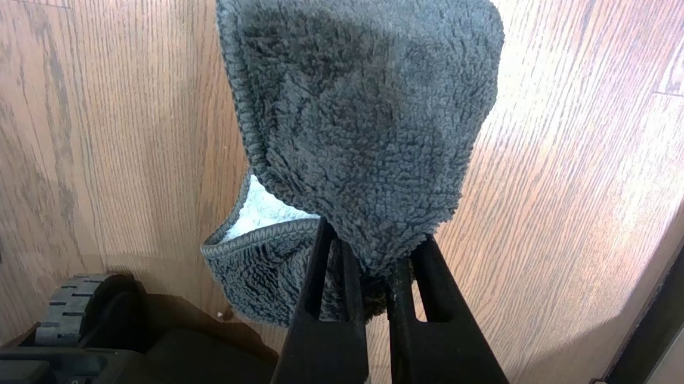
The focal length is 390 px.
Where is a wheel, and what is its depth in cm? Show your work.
Location: (80, 298)
Endpoints: (61, 286), (96, 324)
Span in the image = √((96 - 61)² + (324 - 286)²) = 52 px
Physical span ≈ 6.3 cm
Distance from the camera = focal length · physical span / span in the image = 390 · 6.3 / 52 = 47.2 cm
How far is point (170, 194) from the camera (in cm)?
48.7
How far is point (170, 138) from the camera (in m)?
0.46
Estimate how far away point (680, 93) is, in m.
0.41
